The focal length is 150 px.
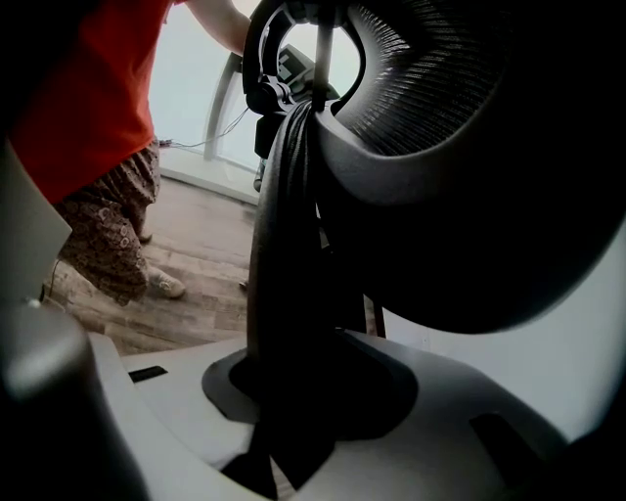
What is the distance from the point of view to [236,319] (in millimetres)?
807

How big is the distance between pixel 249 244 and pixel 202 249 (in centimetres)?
34.7

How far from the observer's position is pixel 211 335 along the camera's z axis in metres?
0.685

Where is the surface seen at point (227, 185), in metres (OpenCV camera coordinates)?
(-0.736, -0.551, 1.103)

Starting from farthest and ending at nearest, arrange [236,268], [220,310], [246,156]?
[246,156], [236,268], [220,310]

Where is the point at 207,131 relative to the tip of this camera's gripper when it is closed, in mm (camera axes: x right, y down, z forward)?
(-857, -1021, 752)

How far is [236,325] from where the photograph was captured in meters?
0.790

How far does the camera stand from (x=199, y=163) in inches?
39.76

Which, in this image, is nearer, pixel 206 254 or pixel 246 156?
pixel 206 254

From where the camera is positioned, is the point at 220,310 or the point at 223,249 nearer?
the point at 220,310

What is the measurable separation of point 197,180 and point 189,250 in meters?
0.625

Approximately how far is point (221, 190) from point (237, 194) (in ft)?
0.461

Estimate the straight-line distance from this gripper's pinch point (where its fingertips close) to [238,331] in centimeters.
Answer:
92.6

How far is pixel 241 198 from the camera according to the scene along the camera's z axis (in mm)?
1202

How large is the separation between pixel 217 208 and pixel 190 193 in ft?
0.945

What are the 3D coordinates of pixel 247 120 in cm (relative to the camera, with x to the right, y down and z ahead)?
(-54.3, -107.0, 93.3)

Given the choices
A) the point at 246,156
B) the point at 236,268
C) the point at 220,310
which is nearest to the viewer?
the point at 220,310

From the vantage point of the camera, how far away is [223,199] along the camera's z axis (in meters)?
1.133

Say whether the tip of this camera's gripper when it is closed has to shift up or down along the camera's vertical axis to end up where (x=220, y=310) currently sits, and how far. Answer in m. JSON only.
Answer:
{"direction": "down", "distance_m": 0.319}

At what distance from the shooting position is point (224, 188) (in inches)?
42.99

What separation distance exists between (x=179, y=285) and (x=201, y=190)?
2.686 ft

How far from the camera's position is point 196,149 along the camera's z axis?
0.982 metres

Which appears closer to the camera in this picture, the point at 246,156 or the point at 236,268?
the point at 236,268

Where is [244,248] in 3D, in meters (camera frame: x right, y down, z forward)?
(-0.526, -0.013, 1.058)

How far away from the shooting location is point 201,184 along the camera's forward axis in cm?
101.2

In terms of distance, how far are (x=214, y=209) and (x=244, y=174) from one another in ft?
1.522
